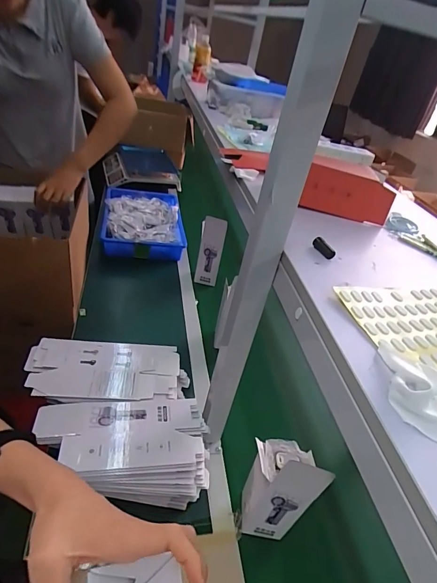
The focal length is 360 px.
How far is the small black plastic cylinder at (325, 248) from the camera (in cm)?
51.7
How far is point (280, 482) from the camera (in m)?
0.565
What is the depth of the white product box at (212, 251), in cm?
118.5
